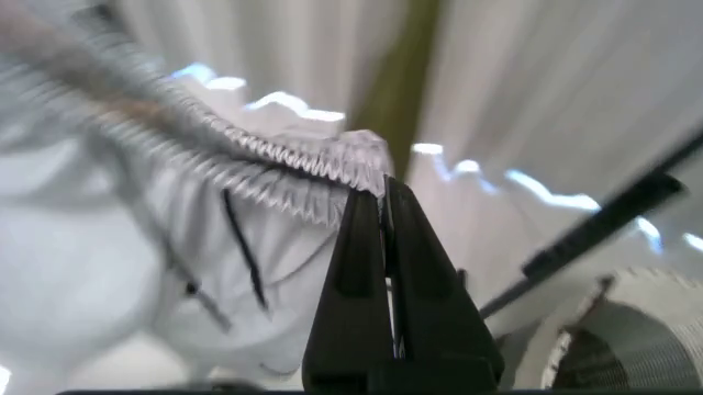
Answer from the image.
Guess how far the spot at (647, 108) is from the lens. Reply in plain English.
The distance from the camera to the spot at (647, 108) is 92.4 cm.
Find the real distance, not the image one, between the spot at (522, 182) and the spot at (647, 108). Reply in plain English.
The actual distance between the spot at (522, 182) and the spot at (647, 108) is close to 45.0 cm.
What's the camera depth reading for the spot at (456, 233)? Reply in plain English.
Along the camera's viewing axis, the spot at (456, 233) is 119.9 cm out.
